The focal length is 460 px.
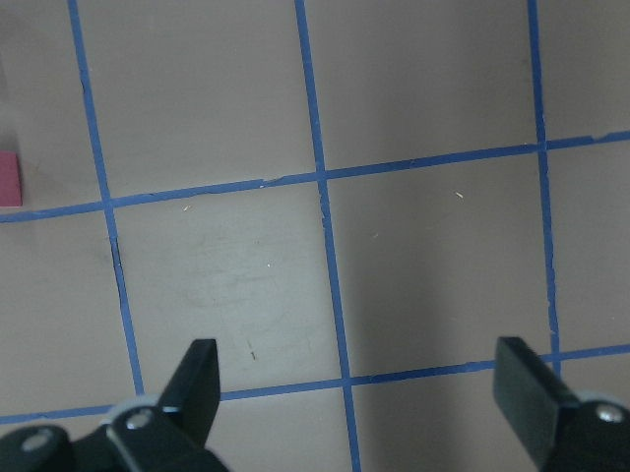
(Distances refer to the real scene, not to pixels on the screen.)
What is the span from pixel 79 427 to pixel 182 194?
0.997 feet

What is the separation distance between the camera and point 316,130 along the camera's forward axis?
49.4cm

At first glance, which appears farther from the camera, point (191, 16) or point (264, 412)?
point (264, 412)

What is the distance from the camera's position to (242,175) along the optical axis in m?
0.501

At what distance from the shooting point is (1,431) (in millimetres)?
541

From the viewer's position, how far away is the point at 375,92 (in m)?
0.488

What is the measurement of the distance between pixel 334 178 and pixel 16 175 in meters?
0.347

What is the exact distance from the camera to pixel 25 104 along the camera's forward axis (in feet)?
1.625

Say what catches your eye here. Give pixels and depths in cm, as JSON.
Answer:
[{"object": "pinkish-red block", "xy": [8, 179], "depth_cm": 49.6}]

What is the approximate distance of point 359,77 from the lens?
0.487 meters

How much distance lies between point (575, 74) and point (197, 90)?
399 mm

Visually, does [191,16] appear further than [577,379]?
No

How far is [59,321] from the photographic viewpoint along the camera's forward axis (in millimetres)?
524

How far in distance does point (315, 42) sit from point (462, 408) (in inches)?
17.27

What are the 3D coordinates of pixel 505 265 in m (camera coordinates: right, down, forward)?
(0.201, 0.034, 0.508)

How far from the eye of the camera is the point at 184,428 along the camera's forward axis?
11.0 centimetres

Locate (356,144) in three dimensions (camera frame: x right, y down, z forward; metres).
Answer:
(0.036, -0.097, 0.495)
